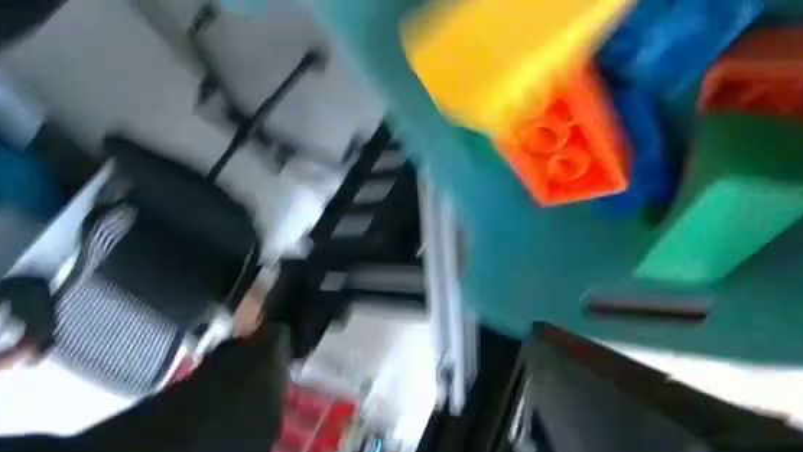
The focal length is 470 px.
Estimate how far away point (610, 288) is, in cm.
18.3
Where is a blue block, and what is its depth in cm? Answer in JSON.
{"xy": [653, 178], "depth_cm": 17.5}
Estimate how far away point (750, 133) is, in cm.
14.3
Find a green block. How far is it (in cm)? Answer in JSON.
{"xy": [753, 181], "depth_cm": 13.7}
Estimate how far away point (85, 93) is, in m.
2.04
